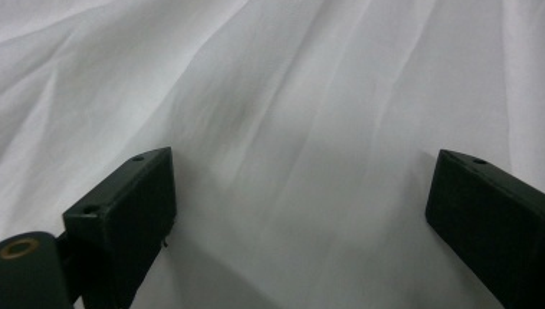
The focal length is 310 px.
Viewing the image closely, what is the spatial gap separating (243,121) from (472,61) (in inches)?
4.24

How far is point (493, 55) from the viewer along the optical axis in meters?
0.142

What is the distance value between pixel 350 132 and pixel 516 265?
0.247 ft

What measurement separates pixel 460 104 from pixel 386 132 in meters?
0.038

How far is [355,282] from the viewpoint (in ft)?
0.394

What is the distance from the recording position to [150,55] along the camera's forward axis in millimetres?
146

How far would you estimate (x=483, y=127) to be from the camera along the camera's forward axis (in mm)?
136

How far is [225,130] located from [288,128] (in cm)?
2.7

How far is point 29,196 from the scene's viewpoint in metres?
0.126

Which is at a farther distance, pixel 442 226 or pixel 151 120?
pixel 151 120

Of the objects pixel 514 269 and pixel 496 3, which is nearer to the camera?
pixel 514 269

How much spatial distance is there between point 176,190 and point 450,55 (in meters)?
0.134

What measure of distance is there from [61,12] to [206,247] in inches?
5.34

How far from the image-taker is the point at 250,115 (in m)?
0.135

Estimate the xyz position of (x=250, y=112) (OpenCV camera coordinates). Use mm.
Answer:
(-9, -18, 135)

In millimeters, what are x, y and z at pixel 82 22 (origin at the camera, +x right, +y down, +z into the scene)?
(-89, -62, 144)

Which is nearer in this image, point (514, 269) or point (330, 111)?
point (514, 269)

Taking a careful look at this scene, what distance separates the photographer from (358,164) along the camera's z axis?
0.130 metres

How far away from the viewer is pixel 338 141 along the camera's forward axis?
13.2 cm

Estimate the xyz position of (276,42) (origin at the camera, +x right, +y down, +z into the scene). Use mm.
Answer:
(2, -52, 143)

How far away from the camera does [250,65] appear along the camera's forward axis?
0.457 feet
